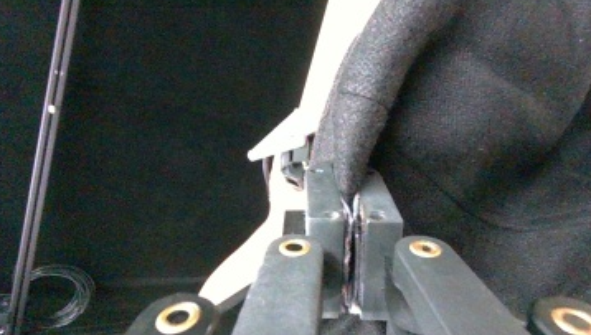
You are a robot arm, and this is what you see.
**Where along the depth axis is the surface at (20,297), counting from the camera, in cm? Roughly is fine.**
115 cm

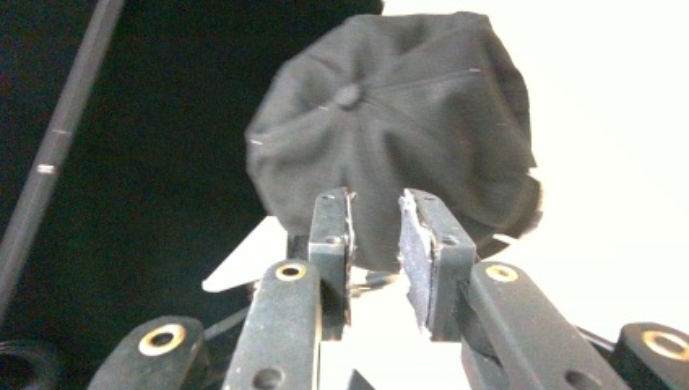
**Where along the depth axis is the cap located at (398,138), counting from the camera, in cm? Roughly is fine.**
23 cm

